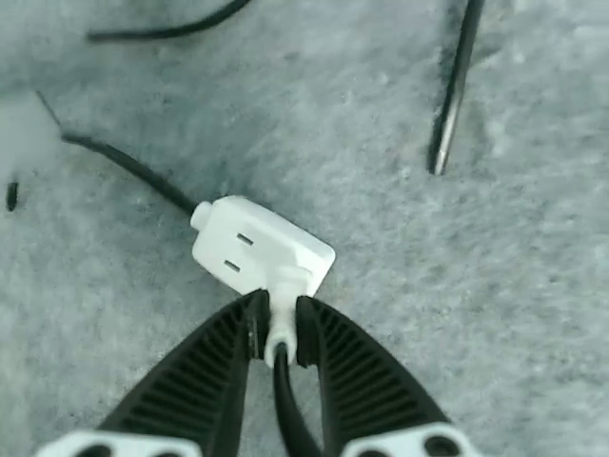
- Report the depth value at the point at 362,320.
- Somewhere near 5.9 inches.
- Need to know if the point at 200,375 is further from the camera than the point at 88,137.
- no
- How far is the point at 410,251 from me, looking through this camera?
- The depth is 5.6 inches.
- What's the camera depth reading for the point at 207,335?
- 3.9 inches or so.
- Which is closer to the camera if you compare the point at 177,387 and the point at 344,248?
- The closer one is the point at 177,387.
